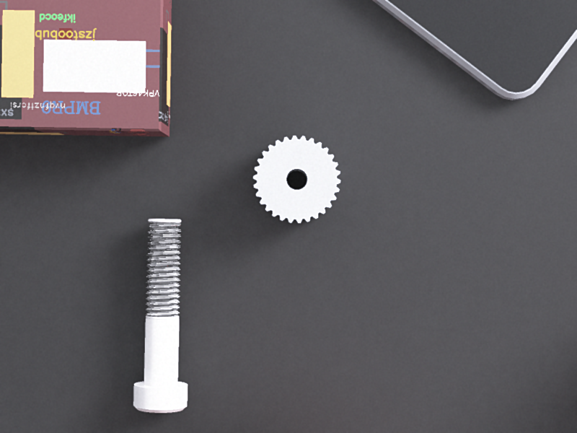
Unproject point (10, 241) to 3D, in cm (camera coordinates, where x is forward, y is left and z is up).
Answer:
(41.5, 10.0, -0.9)

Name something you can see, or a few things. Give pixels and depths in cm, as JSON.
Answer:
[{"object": "bolt", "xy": [161, 327], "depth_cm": 40.0}]

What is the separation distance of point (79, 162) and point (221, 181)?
0.168 feet

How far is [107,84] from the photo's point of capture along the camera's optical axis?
0.387 meters

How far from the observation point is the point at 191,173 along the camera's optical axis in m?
0.415

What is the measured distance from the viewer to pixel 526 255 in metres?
0.415

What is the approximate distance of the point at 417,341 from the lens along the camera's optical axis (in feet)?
1.363

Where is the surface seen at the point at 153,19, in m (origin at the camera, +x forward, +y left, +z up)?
(0.387, 0.045, 0.066)

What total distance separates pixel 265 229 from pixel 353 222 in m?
0.032

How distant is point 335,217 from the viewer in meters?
0.415

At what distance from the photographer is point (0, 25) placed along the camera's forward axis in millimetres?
387

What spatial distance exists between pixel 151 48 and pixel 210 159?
4.9cm

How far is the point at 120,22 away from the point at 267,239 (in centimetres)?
9.2

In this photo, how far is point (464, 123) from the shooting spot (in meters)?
0.415

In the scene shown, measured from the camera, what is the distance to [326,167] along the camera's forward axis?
39.4 cm
